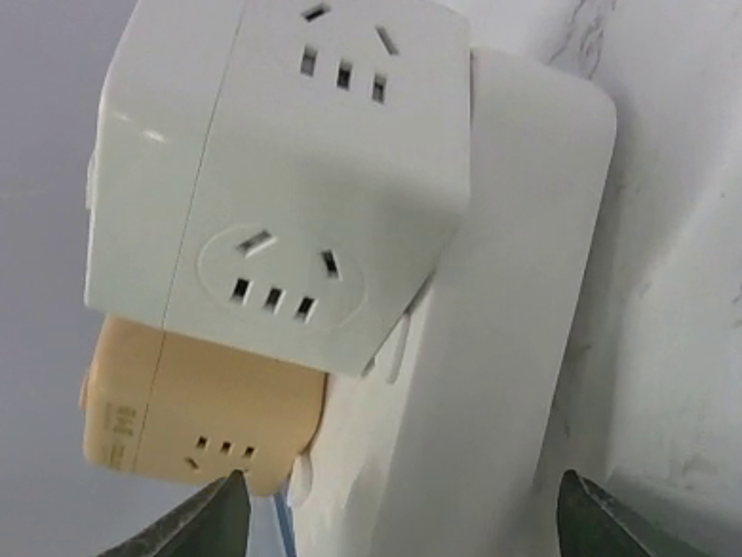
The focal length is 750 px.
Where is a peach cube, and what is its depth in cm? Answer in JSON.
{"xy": [187, 419], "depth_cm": 18.9}
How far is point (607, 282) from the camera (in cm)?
15.2
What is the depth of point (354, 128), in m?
0.125
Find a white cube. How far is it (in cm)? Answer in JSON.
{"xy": [282, 141], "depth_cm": 12.0}
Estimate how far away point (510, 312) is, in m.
0.144
